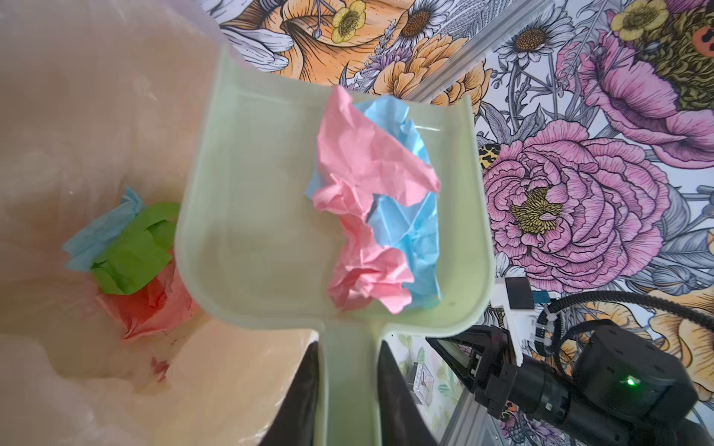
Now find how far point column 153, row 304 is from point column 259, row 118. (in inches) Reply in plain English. Just about 10.0 in.
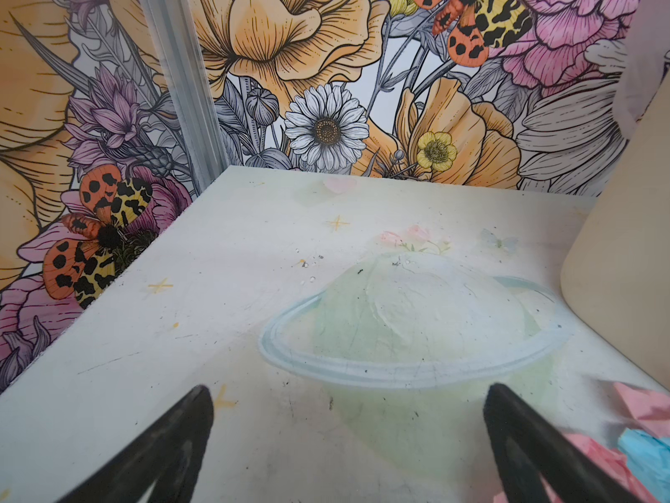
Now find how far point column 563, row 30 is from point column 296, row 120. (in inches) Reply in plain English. Just about 13.7 in.
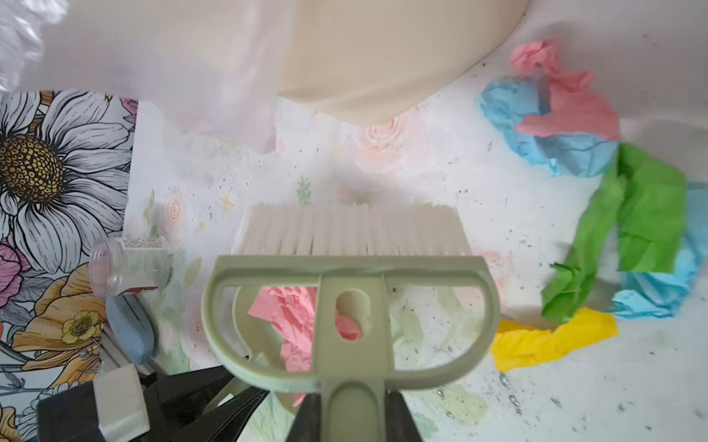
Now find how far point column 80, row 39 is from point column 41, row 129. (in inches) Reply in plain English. Just about 24.4 in.
